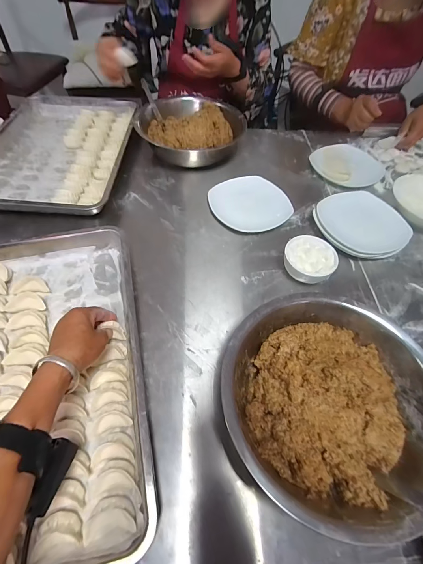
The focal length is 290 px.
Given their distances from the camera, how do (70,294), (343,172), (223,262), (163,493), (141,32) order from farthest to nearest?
1. (141,32)
2. (343,172)
3. (223,262)
4. (70,294)
5. (163,493)

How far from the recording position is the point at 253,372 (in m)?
0.440

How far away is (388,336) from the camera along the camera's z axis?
0.424 meters

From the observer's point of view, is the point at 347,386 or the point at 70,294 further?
the point at 70,294

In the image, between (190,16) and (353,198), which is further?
(190,16)

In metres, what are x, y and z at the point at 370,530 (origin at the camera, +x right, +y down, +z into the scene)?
(0.158, 0.248, 0.285)

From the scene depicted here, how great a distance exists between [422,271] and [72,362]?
0.658 m

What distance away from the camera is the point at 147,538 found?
305 millimetres

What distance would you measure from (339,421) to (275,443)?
0.088m

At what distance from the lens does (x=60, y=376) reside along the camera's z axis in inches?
12.63

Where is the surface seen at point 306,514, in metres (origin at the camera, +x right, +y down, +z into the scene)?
(0.097, 0.238, 0.293)

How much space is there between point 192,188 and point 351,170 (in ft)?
1.452

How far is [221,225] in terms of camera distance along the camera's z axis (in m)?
0.642

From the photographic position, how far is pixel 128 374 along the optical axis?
1.390 ft

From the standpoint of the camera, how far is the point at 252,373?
0.440m

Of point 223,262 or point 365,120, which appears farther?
point 365,120

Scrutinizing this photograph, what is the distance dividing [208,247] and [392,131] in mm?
791

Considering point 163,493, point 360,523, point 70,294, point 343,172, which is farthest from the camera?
point 343,172

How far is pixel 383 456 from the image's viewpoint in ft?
1.138

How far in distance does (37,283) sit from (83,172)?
335 millimetres

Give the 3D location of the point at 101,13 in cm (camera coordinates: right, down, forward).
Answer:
(-59.6, -145.0, 154.7)

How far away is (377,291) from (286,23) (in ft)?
6.366

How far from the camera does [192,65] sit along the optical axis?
0.728 m
